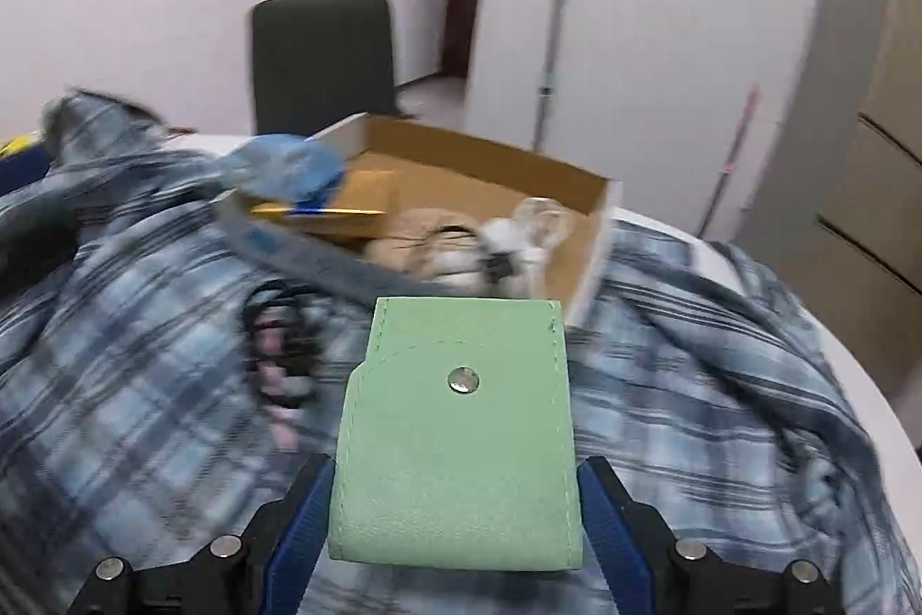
The plaid shirt near <700, 414> is the target; the vertical direction the open cardboard box near <490, 159> needs to travel in the image is down.
Carrying the open cardboard box near <490, 159> to the plaid shirt near <700, 414> means a horizontal move to the right in the frame.
Compared with the green snap pouch, the plaid shirt near <700, 414> sits to the right in the photo.
